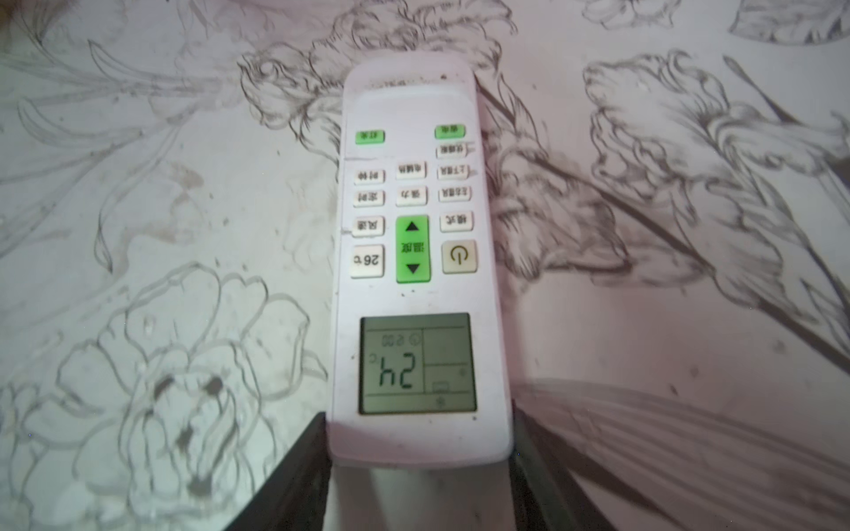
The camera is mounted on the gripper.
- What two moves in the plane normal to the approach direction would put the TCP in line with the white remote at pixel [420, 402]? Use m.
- 0.002 meters right, 0.013 meters up.
